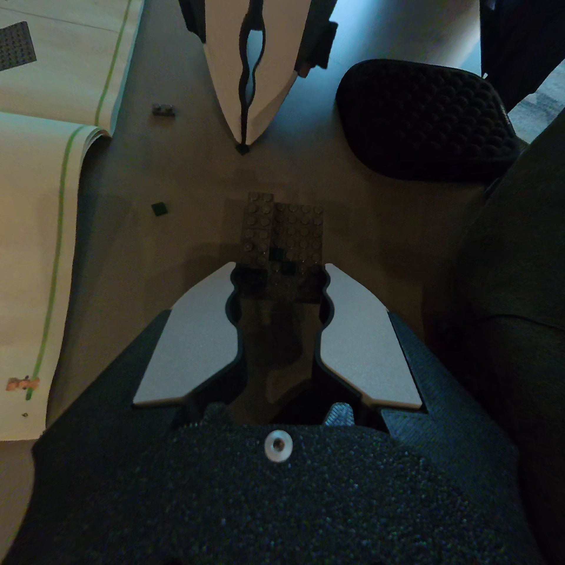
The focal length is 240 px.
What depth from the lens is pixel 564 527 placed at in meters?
0.103

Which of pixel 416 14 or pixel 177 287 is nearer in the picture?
pixel 177 287

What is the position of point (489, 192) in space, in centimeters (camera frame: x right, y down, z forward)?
(20.2, -8.8, 23.1)

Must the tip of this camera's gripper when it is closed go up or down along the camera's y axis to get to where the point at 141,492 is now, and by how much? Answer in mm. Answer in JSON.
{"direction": "down", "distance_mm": 47}

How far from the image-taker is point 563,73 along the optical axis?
1744mm

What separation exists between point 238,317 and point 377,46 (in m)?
0.339

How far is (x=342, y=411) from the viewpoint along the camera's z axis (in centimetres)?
5.9

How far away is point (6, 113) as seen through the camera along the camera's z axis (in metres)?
0.146

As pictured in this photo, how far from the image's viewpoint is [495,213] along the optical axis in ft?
0.554

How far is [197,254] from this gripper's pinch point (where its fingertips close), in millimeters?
60

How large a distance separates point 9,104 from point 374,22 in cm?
35.7

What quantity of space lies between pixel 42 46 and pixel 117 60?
0.050 metres

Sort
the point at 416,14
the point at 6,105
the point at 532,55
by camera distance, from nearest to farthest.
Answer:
the point at 6,105, the point at 416,14, the point at 532,55

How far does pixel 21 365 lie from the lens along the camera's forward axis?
0.125m

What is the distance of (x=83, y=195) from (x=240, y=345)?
16.3cm

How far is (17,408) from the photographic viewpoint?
120mm

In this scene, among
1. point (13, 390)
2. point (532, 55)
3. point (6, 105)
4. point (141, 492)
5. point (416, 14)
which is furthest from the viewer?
point (532, 55)

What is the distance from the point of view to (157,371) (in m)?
0.068

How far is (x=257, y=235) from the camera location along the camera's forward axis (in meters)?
0.139

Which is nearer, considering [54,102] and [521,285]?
[521,285]

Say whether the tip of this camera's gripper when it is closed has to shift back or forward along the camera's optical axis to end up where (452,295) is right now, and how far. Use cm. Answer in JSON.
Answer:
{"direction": "forward", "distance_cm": 5.1}

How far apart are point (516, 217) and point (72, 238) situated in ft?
0.897

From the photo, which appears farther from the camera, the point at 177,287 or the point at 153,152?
the point at 153,152

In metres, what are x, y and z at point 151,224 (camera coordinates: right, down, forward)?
(-0.089, -0.040, 0.161)

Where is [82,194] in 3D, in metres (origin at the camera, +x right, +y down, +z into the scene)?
(-0.133, -0.058, 0.157)

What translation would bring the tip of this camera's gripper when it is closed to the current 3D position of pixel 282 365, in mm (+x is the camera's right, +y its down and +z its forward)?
(1, 63, 10)

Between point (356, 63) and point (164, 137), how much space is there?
0.706ft
